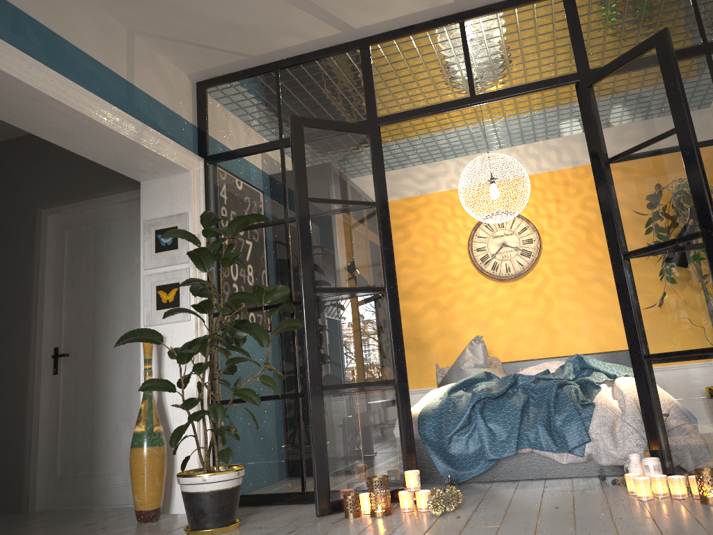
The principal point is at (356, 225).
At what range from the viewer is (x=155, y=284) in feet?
13.8

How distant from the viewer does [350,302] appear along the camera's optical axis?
3.67 meters

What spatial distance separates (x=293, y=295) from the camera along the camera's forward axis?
4.05m

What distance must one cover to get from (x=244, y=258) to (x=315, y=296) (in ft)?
2.86

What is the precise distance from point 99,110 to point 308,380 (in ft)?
6.33

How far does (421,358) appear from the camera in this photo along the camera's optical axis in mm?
6342

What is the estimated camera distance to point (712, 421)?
9.65 feet

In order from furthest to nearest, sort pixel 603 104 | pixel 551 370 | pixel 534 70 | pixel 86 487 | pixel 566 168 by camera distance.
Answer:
pixel 566 168 → pixel 551 370 → pixel 86 487 → pixel 534 70 → pixel 603 104

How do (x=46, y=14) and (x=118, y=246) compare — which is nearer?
(x=46, y=14)

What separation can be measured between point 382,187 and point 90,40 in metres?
1.95

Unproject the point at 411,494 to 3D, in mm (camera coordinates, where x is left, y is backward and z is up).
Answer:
(-287, -3194, -1393)

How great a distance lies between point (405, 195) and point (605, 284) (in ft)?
7.33

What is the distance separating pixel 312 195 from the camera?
375 cm

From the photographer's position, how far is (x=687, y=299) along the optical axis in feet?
10.1

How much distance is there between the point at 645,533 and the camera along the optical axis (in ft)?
7.76

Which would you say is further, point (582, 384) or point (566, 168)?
point (566, 168)

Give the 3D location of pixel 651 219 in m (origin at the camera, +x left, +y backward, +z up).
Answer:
(-1.57, -3.28, 0.03)

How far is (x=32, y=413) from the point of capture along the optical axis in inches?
183

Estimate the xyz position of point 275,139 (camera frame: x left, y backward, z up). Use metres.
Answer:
(0.57, -4.36, 0.61)

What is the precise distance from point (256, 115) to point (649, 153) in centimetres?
260

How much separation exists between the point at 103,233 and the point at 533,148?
4258 mm

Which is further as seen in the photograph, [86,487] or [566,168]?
[566,168]

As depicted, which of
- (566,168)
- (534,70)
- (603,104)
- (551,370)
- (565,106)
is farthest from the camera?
(566,168)
